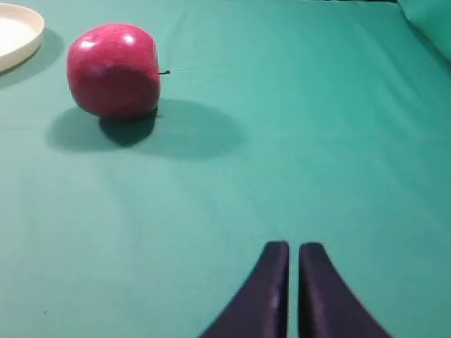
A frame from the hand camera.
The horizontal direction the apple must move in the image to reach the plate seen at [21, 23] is left.
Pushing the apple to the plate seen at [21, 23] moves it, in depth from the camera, farther
